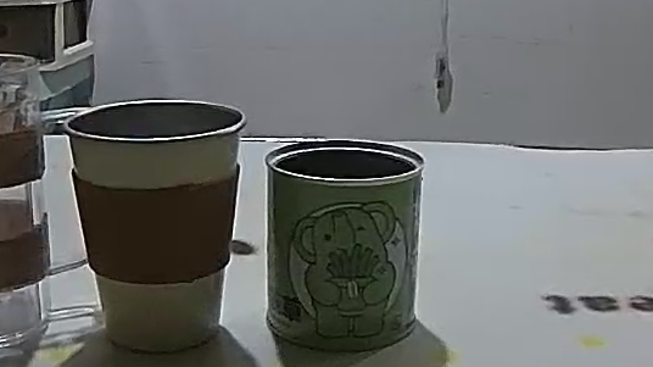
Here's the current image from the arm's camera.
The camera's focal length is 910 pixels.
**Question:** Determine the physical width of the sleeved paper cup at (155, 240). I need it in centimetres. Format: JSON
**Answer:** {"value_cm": 6.8}

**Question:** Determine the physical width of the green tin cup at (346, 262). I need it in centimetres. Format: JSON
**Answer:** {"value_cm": 6.9}

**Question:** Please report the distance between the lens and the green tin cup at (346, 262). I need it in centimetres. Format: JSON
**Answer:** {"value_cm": 40.2}

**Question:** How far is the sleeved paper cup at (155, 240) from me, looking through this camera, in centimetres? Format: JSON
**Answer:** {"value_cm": 38.0}

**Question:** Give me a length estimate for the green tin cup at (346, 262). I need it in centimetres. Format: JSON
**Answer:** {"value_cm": 10.5}

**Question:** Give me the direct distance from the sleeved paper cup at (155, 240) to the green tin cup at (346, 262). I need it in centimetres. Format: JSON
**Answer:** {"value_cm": 8.5}

